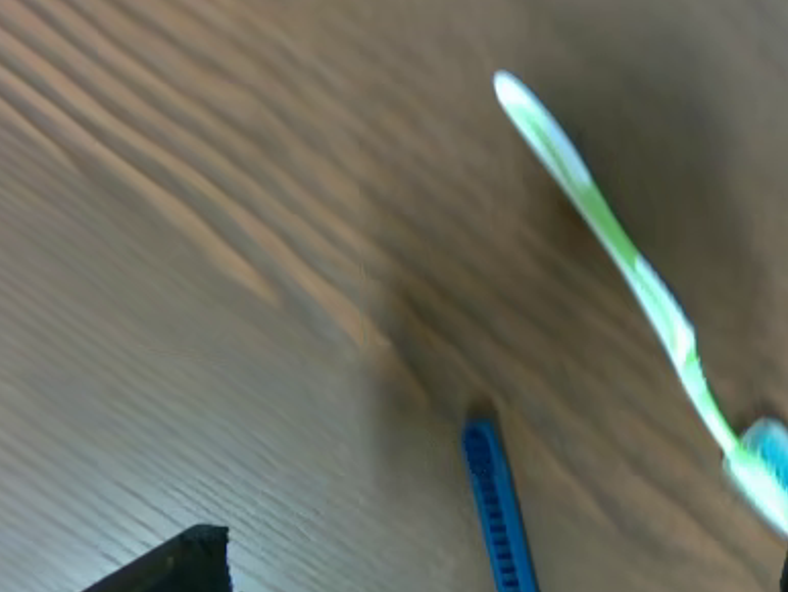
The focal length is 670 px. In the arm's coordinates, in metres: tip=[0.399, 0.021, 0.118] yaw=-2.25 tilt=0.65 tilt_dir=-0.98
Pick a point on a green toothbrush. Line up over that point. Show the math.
Green toothbrush: at (772, 472)
Where the gripper would land: (407, 483)
Error right in the image ≈ 0.130 m
Error up in the image ≈ 0.002 m
Image right, in the arm's axes = (cos(yaw), sin(yaw)) = (cos(-2.25), sin(-2.25)) = (-0.628, -0.778)
Image up, in the arm's axes = (-sin(yaw), cos(yaw)) = (0.778, -0.628)
Move = error right × image right + error up × image up = 0.130 × (-0.628, -0.778) + 0.002 × (0.778, -0.628) = (-0.080, -0.102) m
Target = tip + move = (0.399, 0.021) + (-0.080, -0.102) = (0.319, -0.081) m
Length of the move = √((-0.080)² + (-0.102)²) = 0.130 m
Lined up to begin with (within 0.02 m)? 0.130 ≥ 0.02, so no
